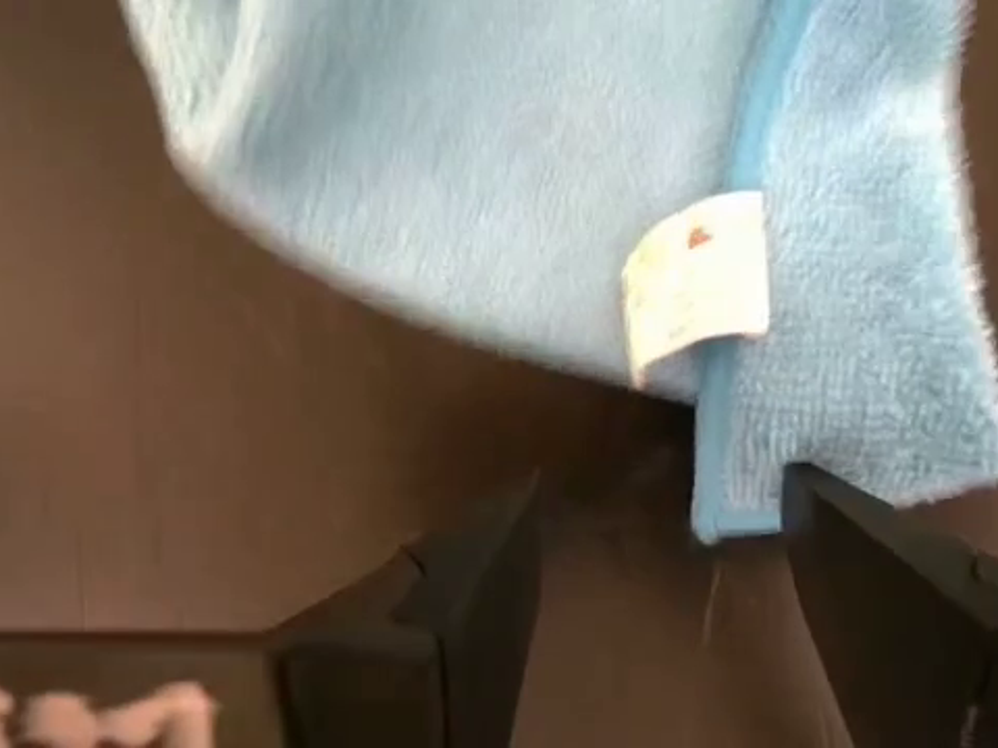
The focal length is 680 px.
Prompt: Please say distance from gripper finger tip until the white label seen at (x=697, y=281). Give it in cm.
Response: 3.4

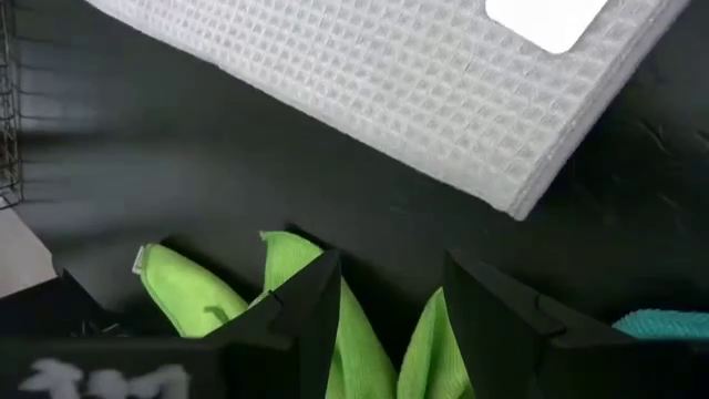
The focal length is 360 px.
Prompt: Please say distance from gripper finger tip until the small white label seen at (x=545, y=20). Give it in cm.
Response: 10.1

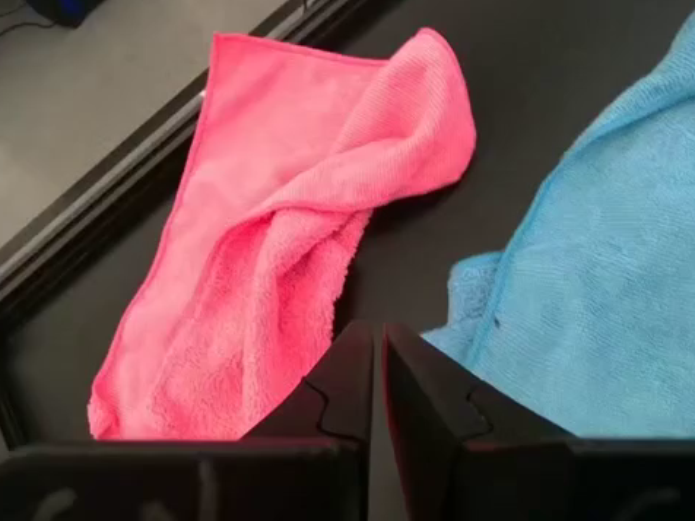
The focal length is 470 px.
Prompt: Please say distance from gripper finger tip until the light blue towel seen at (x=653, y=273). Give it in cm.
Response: 19.3

